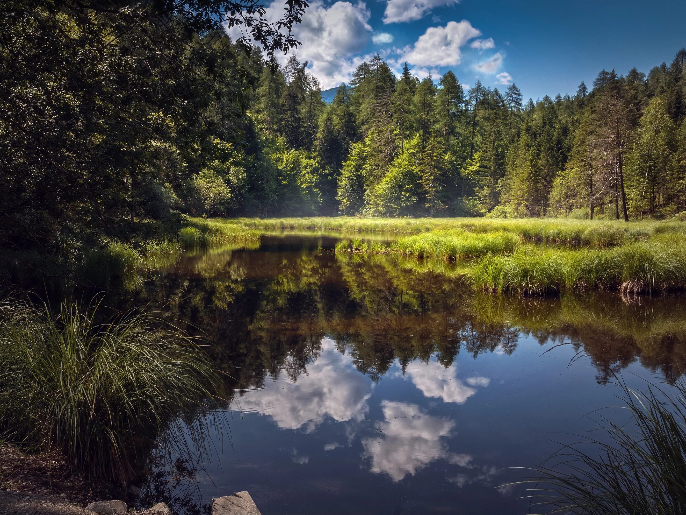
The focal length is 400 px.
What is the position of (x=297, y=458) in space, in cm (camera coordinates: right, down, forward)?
(-42, 185, 370)

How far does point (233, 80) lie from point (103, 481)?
19.0 feet

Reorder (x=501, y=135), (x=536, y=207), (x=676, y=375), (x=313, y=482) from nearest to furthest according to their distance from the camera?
1. (x=313, y=482)
2. (x=676, y=375)
3. (x=536, y=207)
4. (x=501, y=135)

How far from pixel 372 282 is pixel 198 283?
519 cm

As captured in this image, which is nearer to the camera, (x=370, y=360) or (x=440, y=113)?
(x=370, y=360)

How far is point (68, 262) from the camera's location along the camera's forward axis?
9.00 meters

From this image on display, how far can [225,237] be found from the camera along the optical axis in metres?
26.7

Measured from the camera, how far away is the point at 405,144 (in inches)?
2083

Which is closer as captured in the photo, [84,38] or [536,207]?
[84,38]

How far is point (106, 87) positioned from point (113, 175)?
170 cm

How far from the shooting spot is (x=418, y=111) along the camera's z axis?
5614 centimetres

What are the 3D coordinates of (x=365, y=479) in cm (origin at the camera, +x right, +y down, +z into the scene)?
(19, 188, 339)

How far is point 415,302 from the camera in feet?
31.7

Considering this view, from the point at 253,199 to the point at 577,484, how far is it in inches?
1811

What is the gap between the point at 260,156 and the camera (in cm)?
4752

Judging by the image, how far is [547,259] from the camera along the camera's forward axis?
10.5 meters

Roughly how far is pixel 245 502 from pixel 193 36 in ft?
22.6

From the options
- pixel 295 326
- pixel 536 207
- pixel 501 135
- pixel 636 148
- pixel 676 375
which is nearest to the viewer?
pixel 676 375

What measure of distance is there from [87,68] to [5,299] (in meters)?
3.03

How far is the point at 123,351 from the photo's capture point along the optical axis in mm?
3722

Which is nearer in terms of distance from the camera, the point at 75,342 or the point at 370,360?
the point at 75,342

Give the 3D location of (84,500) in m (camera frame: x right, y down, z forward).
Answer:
(-1.66, 1.56, 2.60)

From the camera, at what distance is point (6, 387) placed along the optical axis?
10.7 feet
